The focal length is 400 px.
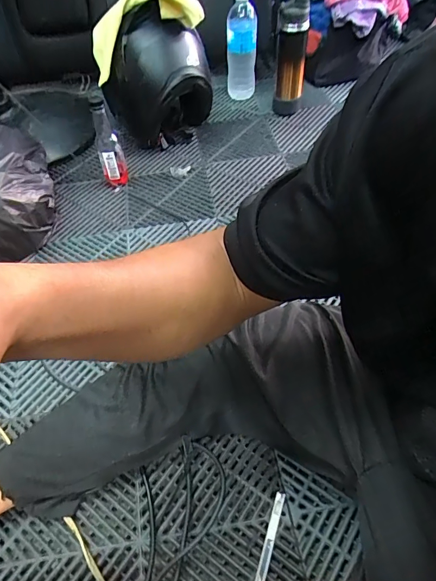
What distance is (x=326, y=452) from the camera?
45.5cm

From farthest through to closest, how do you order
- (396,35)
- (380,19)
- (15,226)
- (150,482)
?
(396,35), (380,19), (15,226), (150,482)

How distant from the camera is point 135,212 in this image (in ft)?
2.949

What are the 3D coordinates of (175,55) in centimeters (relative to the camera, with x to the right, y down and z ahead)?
(-9.4, -51.0, 88.7)

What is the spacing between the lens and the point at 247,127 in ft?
3.612

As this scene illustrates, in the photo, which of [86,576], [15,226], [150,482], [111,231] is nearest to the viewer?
[86,576]

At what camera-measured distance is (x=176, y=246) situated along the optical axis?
32.4cm

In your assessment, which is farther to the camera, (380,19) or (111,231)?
(380,19)

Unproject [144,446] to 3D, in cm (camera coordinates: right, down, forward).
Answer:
(-9.7, 20.4, 52.0)

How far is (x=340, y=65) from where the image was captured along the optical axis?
118.5 cm

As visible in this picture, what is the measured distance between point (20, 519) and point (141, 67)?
0.868 metres

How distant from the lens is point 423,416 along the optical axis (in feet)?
1.340

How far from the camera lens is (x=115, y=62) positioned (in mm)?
881

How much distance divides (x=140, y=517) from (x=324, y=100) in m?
1.165

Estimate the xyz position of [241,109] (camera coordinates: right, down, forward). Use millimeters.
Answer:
(66, -508, 1154)

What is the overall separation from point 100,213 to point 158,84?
30.9cm

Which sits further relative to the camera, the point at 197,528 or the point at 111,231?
the point at 111,231

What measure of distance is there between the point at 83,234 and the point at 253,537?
64.8 centimetres

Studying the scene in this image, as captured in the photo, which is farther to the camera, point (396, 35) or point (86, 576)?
point (396, 35)

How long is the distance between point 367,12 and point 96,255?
91.5cm

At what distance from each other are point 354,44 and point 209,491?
47.78 inches

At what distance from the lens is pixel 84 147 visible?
1.020 meters

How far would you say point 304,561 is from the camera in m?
0.499
